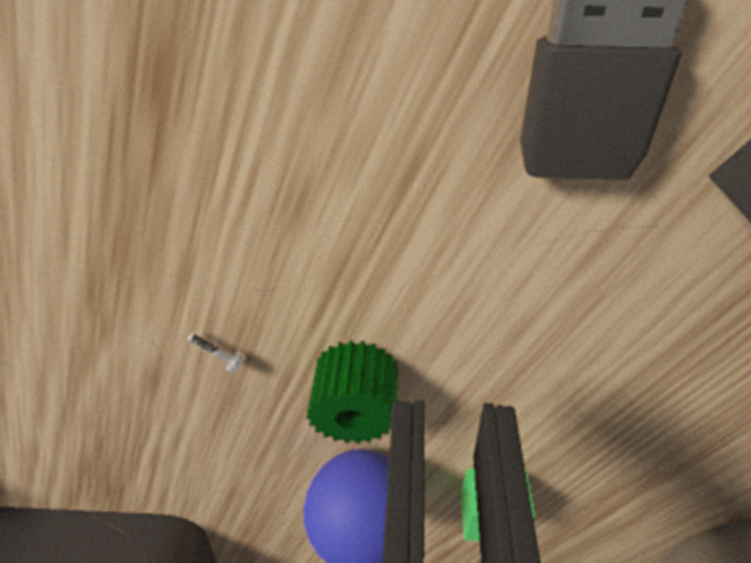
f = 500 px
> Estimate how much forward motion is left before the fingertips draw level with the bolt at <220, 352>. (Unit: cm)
4 cm
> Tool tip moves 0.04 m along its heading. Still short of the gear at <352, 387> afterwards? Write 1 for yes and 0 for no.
0
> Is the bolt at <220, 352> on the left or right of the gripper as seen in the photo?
Left
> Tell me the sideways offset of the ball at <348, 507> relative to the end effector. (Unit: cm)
Left 3 cm
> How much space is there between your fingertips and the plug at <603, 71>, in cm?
8 cm
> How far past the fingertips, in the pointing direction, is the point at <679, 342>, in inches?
2 in
